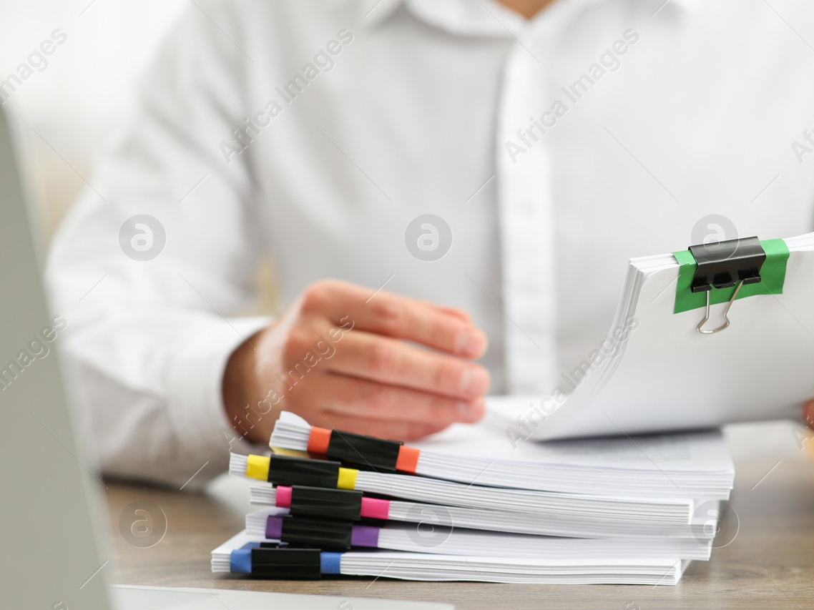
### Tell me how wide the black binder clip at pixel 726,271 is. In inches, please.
1.4 in

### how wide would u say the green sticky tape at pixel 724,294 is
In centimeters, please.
3.3 cm

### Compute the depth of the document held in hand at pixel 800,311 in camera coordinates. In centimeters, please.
63.8 cm

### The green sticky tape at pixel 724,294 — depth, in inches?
24.0 in

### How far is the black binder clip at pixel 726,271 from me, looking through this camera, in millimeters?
601 mm

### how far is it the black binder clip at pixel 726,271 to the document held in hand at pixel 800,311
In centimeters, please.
5.7 cm

